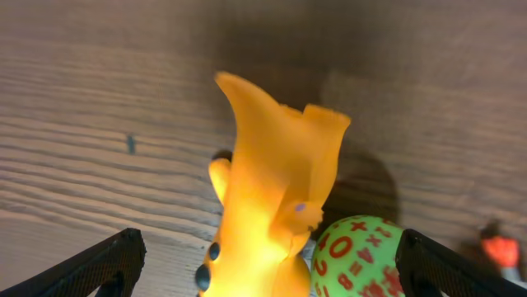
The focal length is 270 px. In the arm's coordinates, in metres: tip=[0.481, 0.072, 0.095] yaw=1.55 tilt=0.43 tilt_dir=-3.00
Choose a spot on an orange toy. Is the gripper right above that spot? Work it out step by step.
Orange toy: pixel (273, 185)
Spot straight below the gripper: (270, 211)
Gap right in the image ≈ 0.002 m
Gap up in the image ≈ 0.014 m
Image right, in the arm's axes = (cos(yaw), sin(yaw)) = (cos(1.55), sin(1.55)) = (0.021, 1.000)
Image up, in the arm's axes = (-sin(yaw), cos(yaw)) = (-1.000, 0.021)
Move = gap right × image right + gap up × image up = 0.002 × (0.021, 1.000) + 0.014 × (-1.000, 0.021) = (-0.014, 0.002) m
Target = tip + move = (0.481, 0.072) + (-0.014, 0.002) = (0.467, 0.074) m
Distance to move = √((-0.014)² + 0.002²) = 0.014 m
Lined up (within 0.02 m)? 0.014 < 0.02, so yes
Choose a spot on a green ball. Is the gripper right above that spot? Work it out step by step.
Green ball: pixel (354, 271)
Spot straight below the gripper: (270, 211)
Gap right in the image ≈ 0.045 m
Gap up in the image ≈ -0.031 m
Image right, in the arm's axes = (cos(yaw), sin(yaw)) = (cos(1.55), sin(1.55)) = (0.021, 1.000)
Image up, in the arm's axes = (-sin(yaw), cos(yaw)) = (-1.000, 0.021)
Move = gap right × image right + gap up × image up = 0.045 × (0.021, 1.000) + (-0.031) × (-1.000, 0.021) = (0.032, 0.044) m
Target = tip + move = (0.481, 0.072) + (0.032, 0.044) = (0.513, 0.116) m
Distance to move = √(0.032² + 0.044²) = 0.054 m
Lined up (within 0.02 m)? 0.054 ≥ 0.02, so no
